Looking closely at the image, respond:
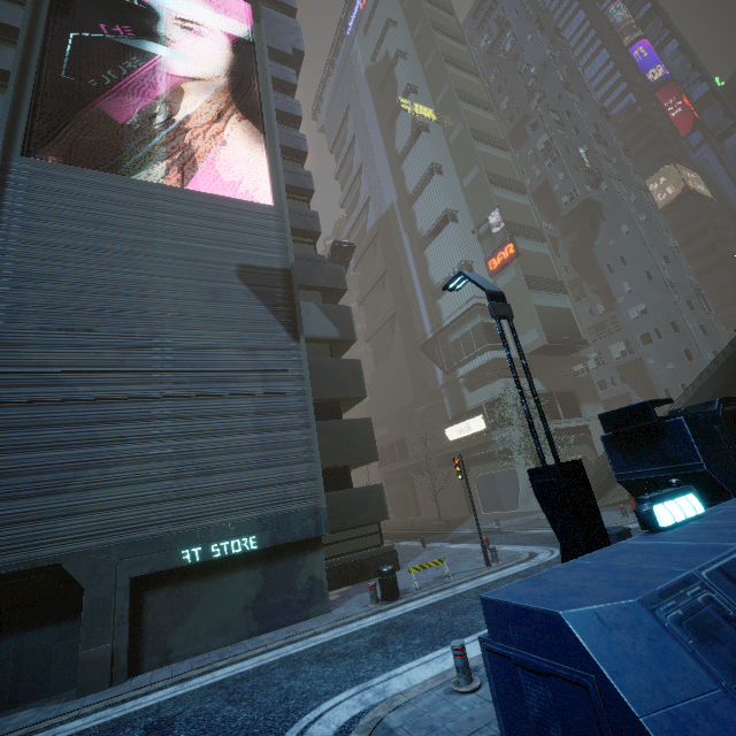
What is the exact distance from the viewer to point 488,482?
1230 inches

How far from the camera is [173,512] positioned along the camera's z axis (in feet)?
33.2

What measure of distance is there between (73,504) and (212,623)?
474 cm

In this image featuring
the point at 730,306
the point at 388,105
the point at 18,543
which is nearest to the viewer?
the point at 18,543

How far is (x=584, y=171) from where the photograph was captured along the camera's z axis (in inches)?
1722

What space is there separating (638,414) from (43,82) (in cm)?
2436

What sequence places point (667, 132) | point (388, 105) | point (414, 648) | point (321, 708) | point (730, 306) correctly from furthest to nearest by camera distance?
1. point (667, 132)
2. point (730, 306)
3. point (388, 105)
4. point (414, 648)
5. point (321, 708)

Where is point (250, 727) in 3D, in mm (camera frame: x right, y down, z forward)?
(-1866, 5688, 5824)

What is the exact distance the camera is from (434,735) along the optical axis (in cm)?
484

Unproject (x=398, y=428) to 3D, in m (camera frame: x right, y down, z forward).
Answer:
(3.63, 7.20, 43.88)

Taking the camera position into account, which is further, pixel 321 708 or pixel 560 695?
pixel 321 708

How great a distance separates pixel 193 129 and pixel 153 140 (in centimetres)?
636

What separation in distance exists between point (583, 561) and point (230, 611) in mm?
9719

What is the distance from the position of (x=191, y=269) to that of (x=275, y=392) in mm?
5300

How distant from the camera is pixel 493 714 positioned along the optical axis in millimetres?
5031

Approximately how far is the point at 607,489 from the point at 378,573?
17.4 m

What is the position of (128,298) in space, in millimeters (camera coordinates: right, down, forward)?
(-7641, -2217, 11727)

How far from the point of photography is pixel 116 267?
11.9 m

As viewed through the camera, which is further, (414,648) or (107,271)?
(107,271)

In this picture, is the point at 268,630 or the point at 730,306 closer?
the point at 268,630

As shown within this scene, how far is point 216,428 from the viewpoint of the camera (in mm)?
11398

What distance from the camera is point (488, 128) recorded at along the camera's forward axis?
132ft

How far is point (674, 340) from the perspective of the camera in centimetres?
3634
